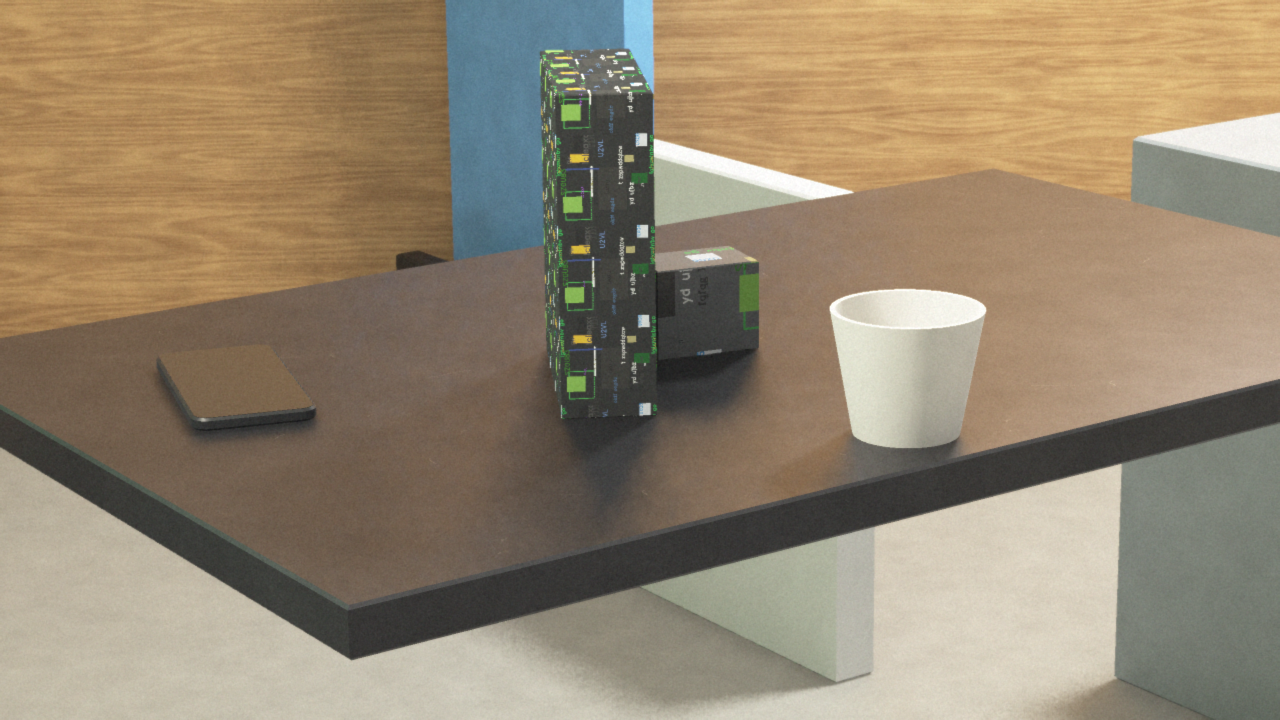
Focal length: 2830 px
I'm trying to figure out if the box at <599, 232> or pixel <1096, 237> is closer to the camera. Which?

The box at <599, 232>.

What's the range from the camera to the cup at <907, 365>?

5.4 ft.

Give me the range from the camera to pixel <956, 391>.

5.5 ft.

Need depth of pixel <576, 380> from the camera.

5.7 ft.

How much distance separates the camera from pixel <502, 593>?

4.9 ft.

How far does the camera sit from pixel <668, 674>?

11.4 ft.

